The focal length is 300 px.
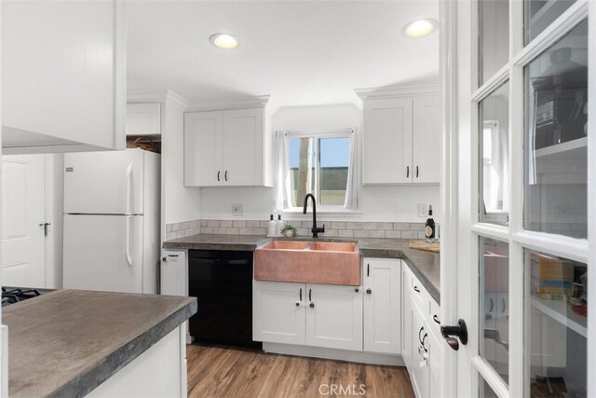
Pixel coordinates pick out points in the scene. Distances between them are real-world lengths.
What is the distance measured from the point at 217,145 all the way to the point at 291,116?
849 mm

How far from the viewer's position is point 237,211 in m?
3.32

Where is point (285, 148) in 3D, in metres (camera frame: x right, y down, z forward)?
(-0.14, -0.54, 3.27)

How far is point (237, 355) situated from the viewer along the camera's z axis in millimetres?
2531

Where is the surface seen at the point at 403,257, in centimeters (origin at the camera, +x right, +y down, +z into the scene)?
(75, 42, 217)

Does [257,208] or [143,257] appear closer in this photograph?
[143,257]

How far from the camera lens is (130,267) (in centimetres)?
258

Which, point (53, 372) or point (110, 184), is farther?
point (110, 184)

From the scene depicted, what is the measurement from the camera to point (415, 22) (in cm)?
167

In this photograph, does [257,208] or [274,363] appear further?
[257,208]

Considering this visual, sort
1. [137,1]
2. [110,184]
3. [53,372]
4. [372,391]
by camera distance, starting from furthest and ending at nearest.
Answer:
[110,184]
[372,391]
[137,1]
[53,372]

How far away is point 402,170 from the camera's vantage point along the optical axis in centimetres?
270

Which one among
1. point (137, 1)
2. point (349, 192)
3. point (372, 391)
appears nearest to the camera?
point (137, 1)

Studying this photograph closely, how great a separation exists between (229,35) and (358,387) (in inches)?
95.6

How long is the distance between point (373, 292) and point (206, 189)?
6.82 feet

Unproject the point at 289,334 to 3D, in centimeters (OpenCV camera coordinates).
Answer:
(-7, 110, 248)

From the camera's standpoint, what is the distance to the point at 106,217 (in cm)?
257

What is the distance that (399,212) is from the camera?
117 inches

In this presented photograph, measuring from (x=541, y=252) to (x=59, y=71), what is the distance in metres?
0.98

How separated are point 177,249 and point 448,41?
2.52 metres

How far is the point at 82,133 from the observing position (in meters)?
0.69

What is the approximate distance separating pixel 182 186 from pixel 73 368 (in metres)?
2.59

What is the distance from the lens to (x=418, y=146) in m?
2.67
